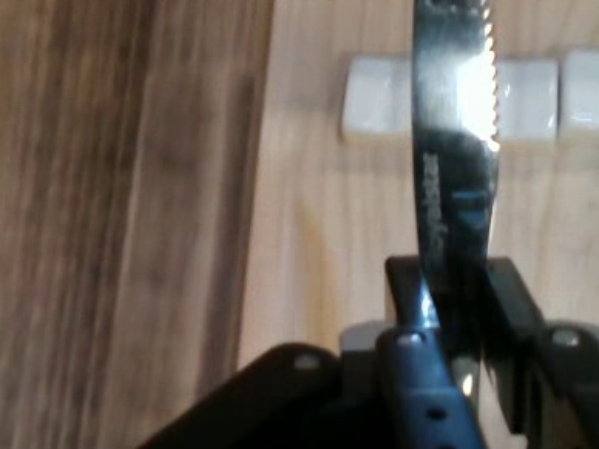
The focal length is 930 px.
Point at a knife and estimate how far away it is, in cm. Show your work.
Position in the image: (456, 148)
Opposite edges: (412, 88), (494, 88)
Apparent size = 494 - 412 = 82 px
Physical size ≈ 1.5 cm
Depth = focal length × physical size / apparent size = 930 × 1.5 / 82 = 17.0 cm
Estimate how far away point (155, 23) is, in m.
0.403
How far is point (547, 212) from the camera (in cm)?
45.9
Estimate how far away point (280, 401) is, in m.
0.124
